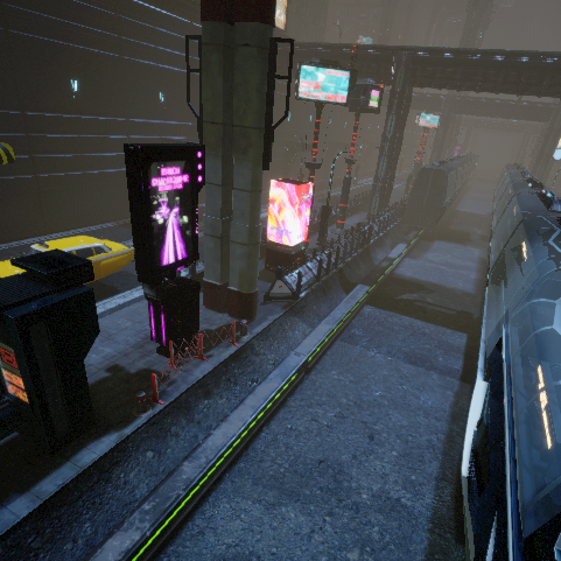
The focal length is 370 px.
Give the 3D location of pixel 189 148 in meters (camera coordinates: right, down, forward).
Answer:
(-2.34, -3.36, 10.19)

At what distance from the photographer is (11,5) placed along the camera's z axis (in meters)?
17.8

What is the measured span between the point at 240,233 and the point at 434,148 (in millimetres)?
51213

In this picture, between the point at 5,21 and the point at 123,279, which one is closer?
the point at 123,279

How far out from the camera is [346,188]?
26.3 metres

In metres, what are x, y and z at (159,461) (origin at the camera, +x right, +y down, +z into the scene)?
(-2.96, 4.45, 8.91)

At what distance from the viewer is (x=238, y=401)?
11.3 meters

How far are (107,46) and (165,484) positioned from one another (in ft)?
75.7

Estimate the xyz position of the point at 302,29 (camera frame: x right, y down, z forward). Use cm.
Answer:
(337, -3577, 5733)

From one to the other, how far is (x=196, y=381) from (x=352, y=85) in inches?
622

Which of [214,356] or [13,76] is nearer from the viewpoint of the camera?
[214,356]

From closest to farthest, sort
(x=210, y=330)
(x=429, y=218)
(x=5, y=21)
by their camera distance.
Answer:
(x=210, y=330)
(x=5, y=21)
(x=429, y=218)

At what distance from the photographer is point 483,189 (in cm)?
7236

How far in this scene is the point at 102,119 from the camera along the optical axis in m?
22.6

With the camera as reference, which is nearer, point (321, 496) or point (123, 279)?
point (321, 496)

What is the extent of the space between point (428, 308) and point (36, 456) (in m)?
17.4

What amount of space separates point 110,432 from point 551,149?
59.2 metres

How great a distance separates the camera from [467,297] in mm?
21071

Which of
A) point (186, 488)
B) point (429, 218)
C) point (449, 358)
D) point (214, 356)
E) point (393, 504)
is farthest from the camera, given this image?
point (429, 218)

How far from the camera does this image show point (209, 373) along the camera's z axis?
36.6 feet

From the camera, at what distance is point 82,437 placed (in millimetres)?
8481

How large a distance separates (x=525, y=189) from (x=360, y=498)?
2615 cm

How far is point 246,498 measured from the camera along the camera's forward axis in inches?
332
